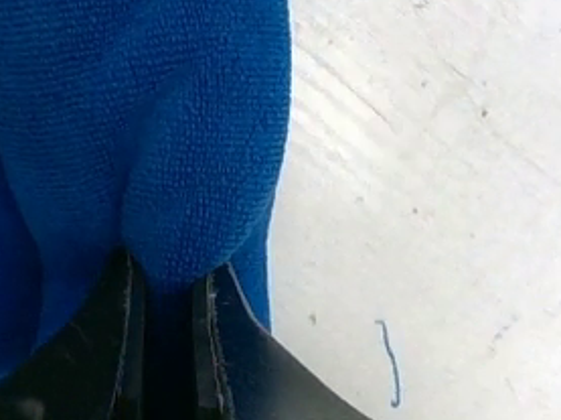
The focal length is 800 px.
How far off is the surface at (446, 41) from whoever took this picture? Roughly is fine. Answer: Approximately 20 cm.
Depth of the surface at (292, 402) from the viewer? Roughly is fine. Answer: Approximately 8 cm.
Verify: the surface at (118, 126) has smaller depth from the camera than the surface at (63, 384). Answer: Nope.
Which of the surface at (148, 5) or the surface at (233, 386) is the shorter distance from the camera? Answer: The surface at (233, 386).
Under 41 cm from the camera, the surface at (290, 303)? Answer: Yep.
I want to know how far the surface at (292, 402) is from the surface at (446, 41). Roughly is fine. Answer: Approximately 14 cm.
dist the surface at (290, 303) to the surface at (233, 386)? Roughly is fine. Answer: Approximately 11 cm.
